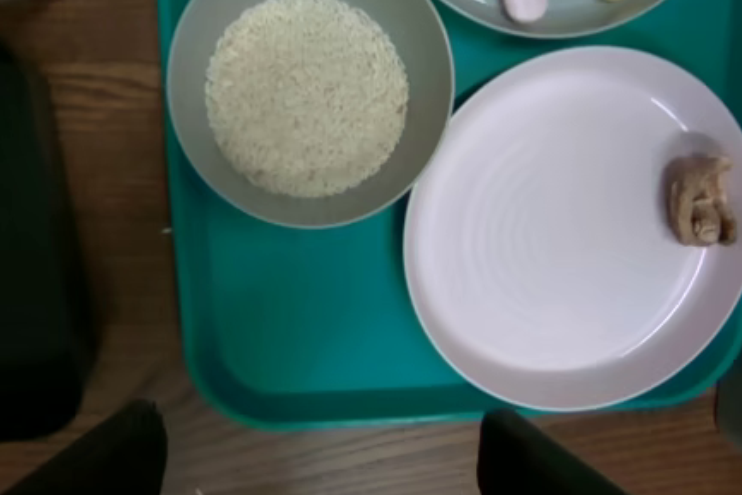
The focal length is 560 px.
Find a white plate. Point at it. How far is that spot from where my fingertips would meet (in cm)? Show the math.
Where the fingertips would meet: pixel (318, 427), depth ≈ 9.5 cm
White plate: pixel (571, 307), depth ≈ 30.4 cm
Forward = object depth − fingertip depth = 30.4 − 9.5 = 20.9 cm
Right of the fingertips ≈ 13.6 cm
Down from the fingertips ≈ 0.8 cm
Straight-line distance = √(forward² + right² + down²) = √(20.9² + 13.6² + 0.8²) = 24.9 cm
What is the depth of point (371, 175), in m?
0.273
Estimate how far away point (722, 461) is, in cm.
33.2
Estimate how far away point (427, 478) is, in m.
0.322
